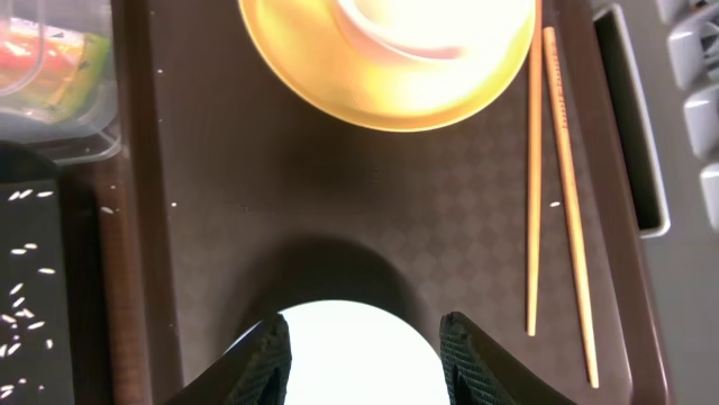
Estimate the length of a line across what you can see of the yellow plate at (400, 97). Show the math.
Actual size ≈ 15.1 cm
Opposite edges: (266, 61), (517, 72)
Apparent size = sqrt((517 - 266)^2 + (72 - 61)^2) = 251 px
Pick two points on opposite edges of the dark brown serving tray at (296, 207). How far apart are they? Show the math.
Actual size ≈ 30.4 cm
Opposite edges: (129, 201), (630, 201)
Apparent size = 630 - 129 = 501 px
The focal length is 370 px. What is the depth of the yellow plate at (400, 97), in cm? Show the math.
Distance = focal length * actual size / apparent size = 370 * 15.1 / 251 = 22.3 cm
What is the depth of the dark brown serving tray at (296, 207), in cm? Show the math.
Distance = focal length * actual size / apparent size = 370 * 30.4 / 501 = 22.5 cm
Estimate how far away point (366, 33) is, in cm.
18.6
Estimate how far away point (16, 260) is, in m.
0.189
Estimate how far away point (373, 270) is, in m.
0.219
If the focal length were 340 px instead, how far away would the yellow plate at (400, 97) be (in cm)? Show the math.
Distance = focal length * actual size / apparent size = 340 * 15.1 / 251 = 20.5 cm
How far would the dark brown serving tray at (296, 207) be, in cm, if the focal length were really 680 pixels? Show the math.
Distance = focal length * actual size / apparent size = 680 * 30.4 / 501 = 41.3 cm
